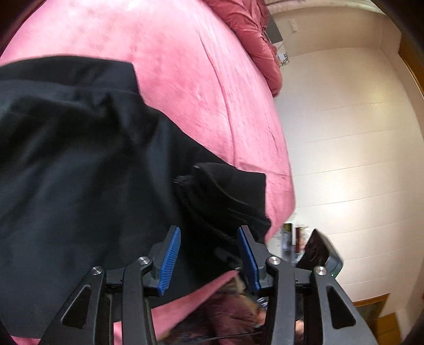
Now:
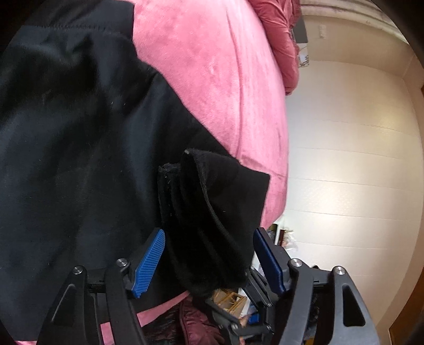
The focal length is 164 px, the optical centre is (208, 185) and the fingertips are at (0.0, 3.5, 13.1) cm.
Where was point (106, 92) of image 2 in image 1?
[128, 131]
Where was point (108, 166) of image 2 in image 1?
[138, 183]
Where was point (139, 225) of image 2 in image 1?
[167, 225]
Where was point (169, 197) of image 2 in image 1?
[186, 201]
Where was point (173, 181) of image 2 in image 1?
[188, 189]
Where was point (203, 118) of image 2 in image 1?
[200, 138]
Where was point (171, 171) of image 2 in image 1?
[184, 181]
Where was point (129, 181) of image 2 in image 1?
[155, 193]
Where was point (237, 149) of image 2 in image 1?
[234, 158]
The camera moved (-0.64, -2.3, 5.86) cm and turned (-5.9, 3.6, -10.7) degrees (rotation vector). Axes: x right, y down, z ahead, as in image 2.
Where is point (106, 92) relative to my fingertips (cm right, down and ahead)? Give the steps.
Same point in image 1: (128, 131)
Lens distortion: too large to triangulate
Depth ≈ 11.1 cm
Right of the camera ≈ -9.3 cm
Down from the camera ≈ -8.5 cm
From the fingertips = (right, down, depth) - fingertips = (-9.3, -8.5, 11.1) - (0.0, 3.5, 13.1) = (-9.3, -12.0, -2.0) cm
Would the fingertips close on that exact spot? no
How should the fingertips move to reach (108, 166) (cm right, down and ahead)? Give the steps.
Same point in image 1: (138, 183)
Lens distortion: too large to triangulate
Depth ≈ 13.2 cm
Right of the camera ≈ -9.3 cm
Down from the camera ≈ -1.8 cm
From the fingertips = (right, down, depth) - fingertips = (-9.3, -1.8, 13.2) - (0.0, 3.5, 13.1) = (-9.3, -5.3, 0.1) cm
Would the fingertips close on that exact spot? no
